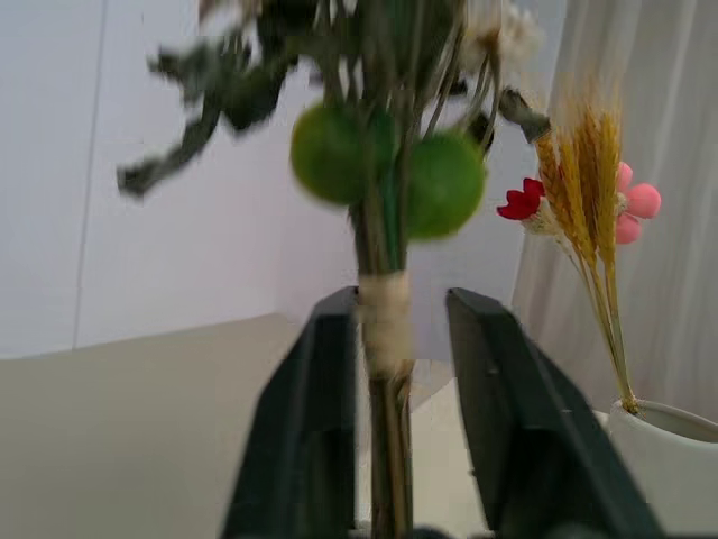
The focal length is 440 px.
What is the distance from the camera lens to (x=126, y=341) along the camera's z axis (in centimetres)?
62.7

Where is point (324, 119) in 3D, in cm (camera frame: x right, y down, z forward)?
(-0.8, -3.5, 10.0)

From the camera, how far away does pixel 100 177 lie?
54.3 cm

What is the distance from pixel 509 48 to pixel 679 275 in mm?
1247

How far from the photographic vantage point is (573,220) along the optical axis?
0.24 m

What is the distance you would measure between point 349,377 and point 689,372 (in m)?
1.32

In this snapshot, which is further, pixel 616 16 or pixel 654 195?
pixel 616 16

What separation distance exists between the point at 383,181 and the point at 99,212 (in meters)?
0.57

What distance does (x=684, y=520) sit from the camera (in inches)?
8.06

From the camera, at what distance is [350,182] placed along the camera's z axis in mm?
100

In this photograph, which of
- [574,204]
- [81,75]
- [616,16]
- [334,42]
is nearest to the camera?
[334,42]

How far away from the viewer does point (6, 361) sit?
502 millimetres

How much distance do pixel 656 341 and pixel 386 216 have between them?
1283mm

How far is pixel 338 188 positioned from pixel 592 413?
67 millimetres

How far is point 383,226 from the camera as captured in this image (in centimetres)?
9.8

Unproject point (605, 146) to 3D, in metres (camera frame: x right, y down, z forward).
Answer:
(0.124, -0.064, 0.223)

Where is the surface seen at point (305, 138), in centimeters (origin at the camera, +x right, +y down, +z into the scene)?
(-1.3, -3.1, 10.2)

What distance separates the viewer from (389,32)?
0.314 ft

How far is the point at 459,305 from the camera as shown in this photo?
9.2 cm

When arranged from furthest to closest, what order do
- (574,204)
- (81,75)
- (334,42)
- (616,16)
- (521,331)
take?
(616,16)
(81,75)
(574,204)
(334,42)
(521,331)

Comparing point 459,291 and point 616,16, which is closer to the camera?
point 459,291

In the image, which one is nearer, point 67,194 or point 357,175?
point 357,175
